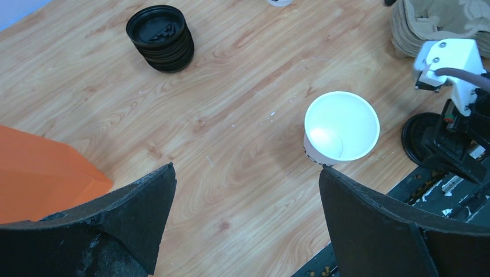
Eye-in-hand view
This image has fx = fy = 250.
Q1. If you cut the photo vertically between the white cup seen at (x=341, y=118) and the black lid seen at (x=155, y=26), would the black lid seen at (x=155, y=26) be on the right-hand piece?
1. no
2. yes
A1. 1. no

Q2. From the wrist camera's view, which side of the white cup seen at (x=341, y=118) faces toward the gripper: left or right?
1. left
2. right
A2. 1. left

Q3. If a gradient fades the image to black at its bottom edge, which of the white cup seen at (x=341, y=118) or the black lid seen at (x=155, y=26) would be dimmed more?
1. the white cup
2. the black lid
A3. 1. the white cup

